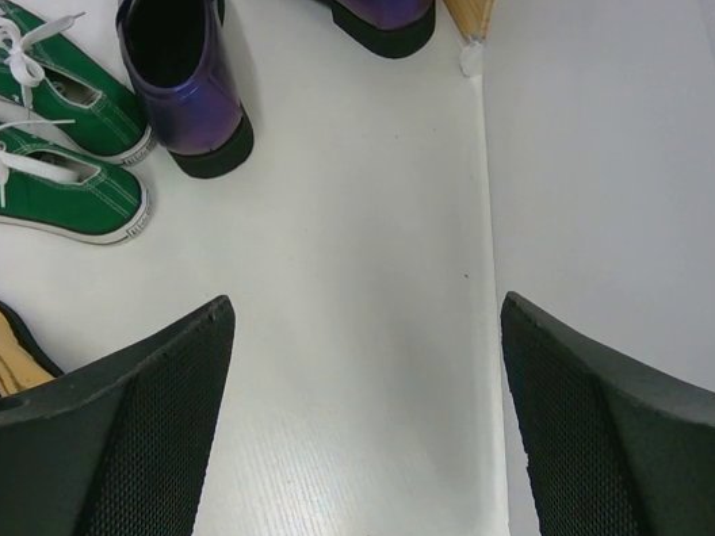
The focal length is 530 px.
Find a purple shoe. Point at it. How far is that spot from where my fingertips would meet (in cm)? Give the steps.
Where the fingertips would meet: pixel (363, 305), depth ≈ 14.9 cm
Purple shoe: pixel (169, 14), depth ≈ 42.8 cm
Forward = object depth − fingertip depth = 42.8 − 14.9 = 27.9 cm
Right of the fingertips ≈ -16.0 cm
Down from the fingertips ≈ -20.2 cm
Straight-line distance = √(forward² + right² + down²) = √(27.9² + (-16.0)² + (-20.2)²) = 38.0 cm
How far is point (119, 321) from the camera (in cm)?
41.9
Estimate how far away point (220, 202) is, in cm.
45.1
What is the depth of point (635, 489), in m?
0.072
